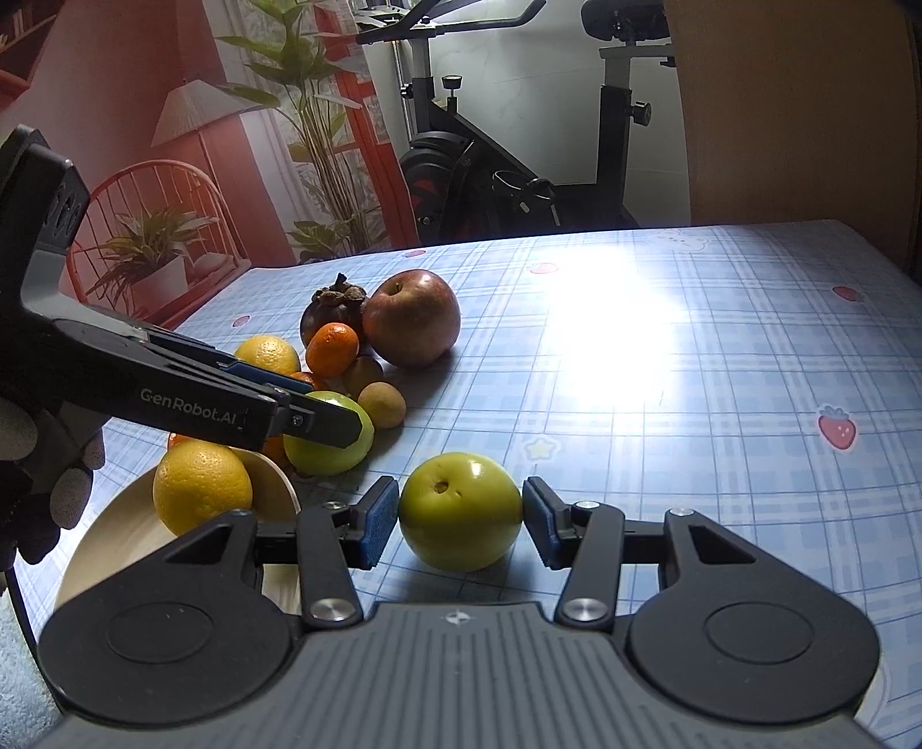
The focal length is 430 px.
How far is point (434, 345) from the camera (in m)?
0.277
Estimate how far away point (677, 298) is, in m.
0.312
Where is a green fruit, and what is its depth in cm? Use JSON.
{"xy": [459, 513], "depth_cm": 12.2}
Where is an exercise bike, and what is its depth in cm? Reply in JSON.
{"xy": [472, 190], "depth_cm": 113.2}
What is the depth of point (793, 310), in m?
0.263
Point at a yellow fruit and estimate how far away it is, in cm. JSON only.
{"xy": [200, 479], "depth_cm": 18.0}
